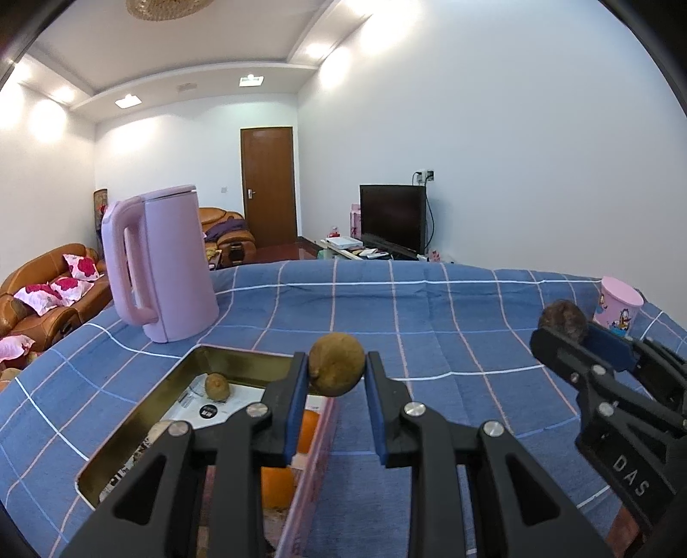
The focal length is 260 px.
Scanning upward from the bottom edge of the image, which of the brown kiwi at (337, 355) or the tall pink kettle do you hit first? the brown kiwi
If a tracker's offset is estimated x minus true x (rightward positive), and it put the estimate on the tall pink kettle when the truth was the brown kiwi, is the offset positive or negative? negative
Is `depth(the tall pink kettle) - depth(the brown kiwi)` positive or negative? positive
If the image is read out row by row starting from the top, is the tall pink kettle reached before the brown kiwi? yes
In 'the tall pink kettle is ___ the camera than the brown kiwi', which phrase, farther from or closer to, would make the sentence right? farther from
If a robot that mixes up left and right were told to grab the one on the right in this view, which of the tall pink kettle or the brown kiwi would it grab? the tall pink kettle
